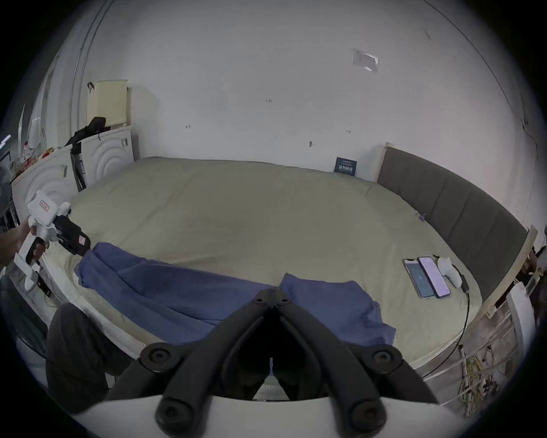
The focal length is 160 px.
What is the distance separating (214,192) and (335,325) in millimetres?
585

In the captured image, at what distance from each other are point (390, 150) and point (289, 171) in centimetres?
78.6

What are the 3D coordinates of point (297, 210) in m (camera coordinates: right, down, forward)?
(0.084, -0.032, 0.555)

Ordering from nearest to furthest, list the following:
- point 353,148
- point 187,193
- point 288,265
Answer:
point 288,265 < point 187,193 < point 353,148

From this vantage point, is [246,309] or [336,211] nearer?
[246,309]

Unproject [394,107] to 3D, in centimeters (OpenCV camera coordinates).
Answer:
(95.3, -88.0, 83.9)

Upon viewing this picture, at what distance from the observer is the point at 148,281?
0.727ft

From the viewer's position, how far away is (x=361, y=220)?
54.3 cm

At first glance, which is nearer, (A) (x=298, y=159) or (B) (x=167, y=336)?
(B) (x=167, y=336)

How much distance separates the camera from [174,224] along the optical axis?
41.1cm

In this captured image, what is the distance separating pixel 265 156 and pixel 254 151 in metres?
0.093

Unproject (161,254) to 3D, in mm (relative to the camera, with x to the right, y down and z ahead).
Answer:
(-259, 81, 314)

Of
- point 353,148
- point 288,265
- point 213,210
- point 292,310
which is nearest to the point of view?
point 292,310

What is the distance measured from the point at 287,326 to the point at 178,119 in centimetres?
150.1

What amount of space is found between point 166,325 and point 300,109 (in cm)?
127.4

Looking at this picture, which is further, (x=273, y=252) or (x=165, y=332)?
(x=273, y=252)

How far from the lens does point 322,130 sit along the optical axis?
103.2cm

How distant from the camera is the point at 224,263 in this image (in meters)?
0.326

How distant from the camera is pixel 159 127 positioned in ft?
3.398

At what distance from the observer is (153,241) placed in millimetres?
342

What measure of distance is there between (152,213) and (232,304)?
0.427m

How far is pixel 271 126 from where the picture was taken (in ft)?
3.424

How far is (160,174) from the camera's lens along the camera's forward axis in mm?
742
